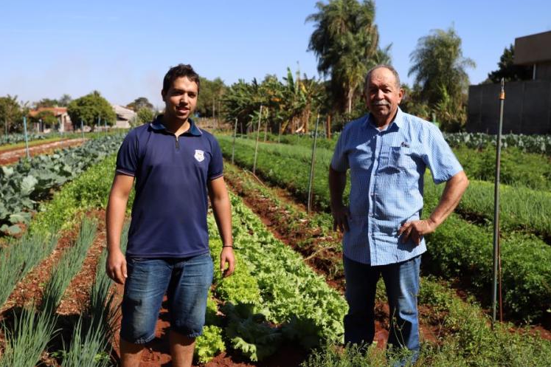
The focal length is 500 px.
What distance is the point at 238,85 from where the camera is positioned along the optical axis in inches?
1711

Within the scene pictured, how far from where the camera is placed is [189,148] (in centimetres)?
280

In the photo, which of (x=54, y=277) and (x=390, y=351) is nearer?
(x=390, y=351)

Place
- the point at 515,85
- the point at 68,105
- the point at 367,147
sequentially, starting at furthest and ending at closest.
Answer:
the point at 68,105
the point at 515,85
the point at 367,147

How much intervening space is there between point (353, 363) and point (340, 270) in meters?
3.32

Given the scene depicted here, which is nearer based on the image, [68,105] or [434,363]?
[434,363]

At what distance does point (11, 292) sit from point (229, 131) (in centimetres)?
4378

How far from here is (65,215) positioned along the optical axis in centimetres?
812

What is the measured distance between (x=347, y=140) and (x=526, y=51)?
38306mm

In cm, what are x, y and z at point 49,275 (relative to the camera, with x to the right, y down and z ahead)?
(-204, 83, 454)

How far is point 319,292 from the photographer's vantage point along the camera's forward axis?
4563mm

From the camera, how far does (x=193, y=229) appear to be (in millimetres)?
2828

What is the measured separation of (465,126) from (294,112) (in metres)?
12.5

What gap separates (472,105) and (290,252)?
3130 cm

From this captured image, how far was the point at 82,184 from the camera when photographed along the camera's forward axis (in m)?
9.13

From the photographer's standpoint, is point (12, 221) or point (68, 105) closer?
point (12, 221)

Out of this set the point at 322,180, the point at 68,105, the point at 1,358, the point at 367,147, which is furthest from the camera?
the point at 68,105

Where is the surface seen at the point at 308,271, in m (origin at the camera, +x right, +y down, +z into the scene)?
(0.36, 0.96, 5.50)

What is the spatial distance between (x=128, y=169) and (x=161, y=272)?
59 cm

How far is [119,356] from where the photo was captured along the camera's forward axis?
3478 millimetres

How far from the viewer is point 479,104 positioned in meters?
33.7

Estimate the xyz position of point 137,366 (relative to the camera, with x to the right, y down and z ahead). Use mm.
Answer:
(-793, 1052, 2894)

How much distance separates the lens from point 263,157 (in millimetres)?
17531
